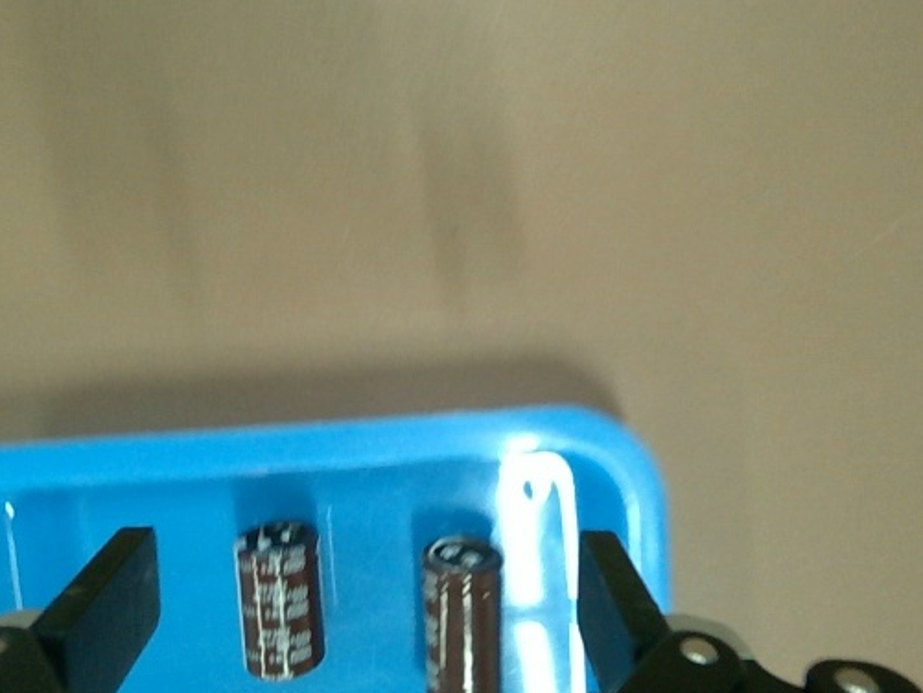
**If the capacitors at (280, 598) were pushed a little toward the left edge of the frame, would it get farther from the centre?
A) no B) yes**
B)

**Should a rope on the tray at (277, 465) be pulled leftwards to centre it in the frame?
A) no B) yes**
A)

